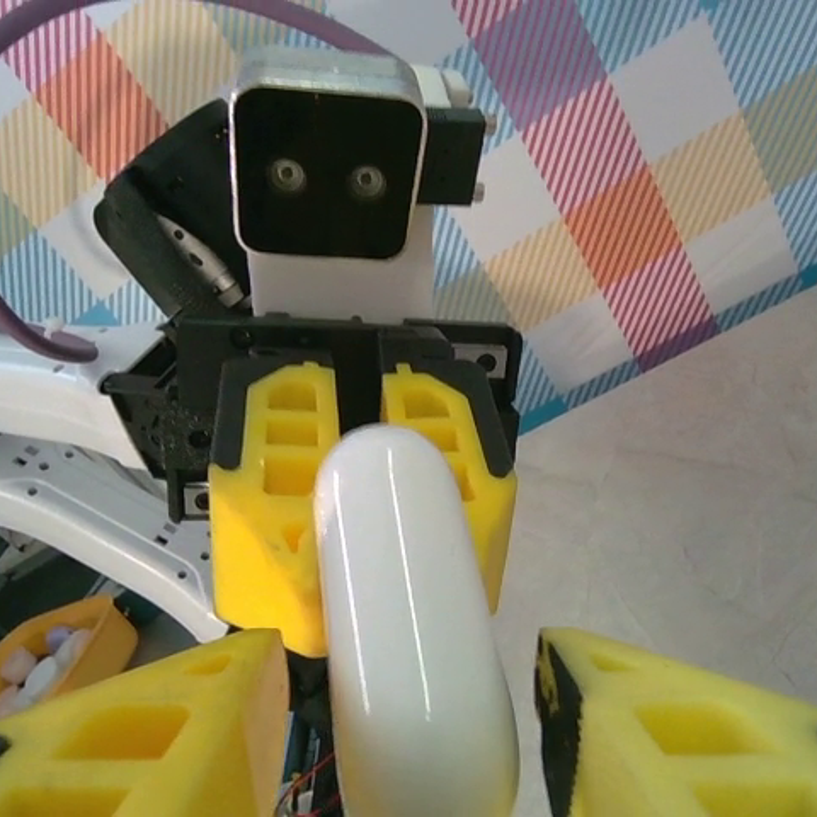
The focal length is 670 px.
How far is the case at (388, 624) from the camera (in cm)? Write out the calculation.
Actual size ≈ 2.2 cm
Opposite edges: (326, 630), (489, 616)
Size in the image = √((489 - 326)² + (630 - 616)²) = 164 px
Depth = focal length × actual size / size in the image = 670 × 2.2 / 164 = 9.0 cm
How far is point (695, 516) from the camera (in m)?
0.477
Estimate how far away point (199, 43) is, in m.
0.569
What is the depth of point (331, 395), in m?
0.147
